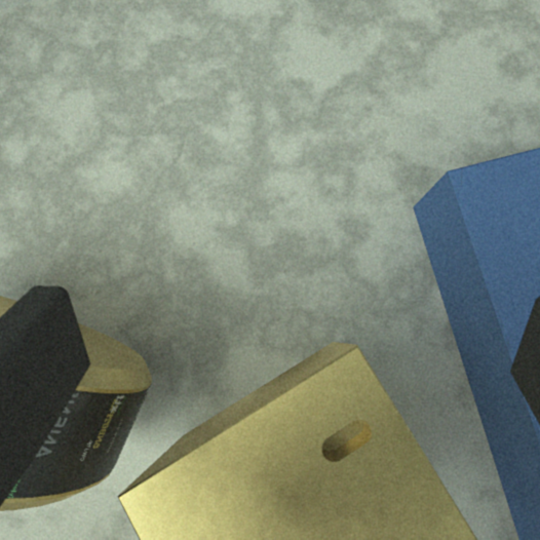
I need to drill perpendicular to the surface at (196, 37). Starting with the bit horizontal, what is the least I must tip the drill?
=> 90°
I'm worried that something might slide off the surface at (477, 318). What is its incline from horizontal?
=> 90°
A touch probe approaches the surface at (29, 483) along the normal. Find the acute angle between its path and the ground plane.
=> 40°
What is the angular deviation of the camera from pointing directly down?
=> 9°
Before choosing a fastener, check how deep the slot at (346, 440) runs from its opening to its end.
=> 1.1cm
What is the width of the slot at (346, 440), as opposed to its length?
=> 0.6cm
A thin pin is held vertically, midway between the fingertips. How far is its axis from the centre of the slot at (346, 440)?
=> 2.8cm
